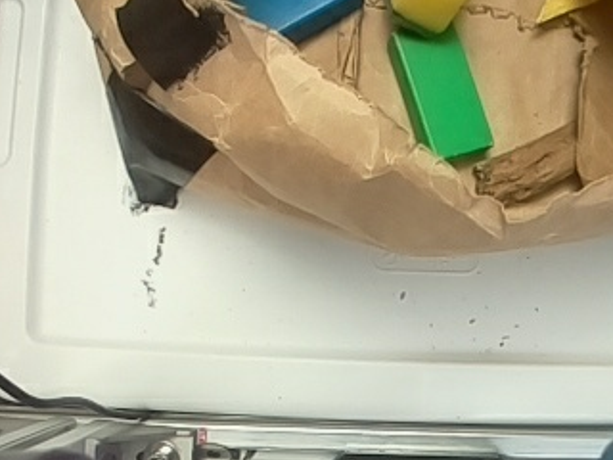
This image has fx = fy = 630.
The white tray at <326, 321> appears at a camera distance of 0.27 metres.
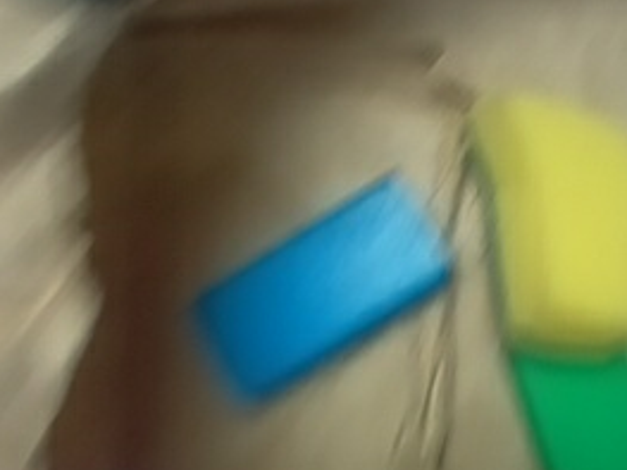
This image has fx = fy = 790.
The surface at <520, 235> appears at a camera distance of 0.17 metres.
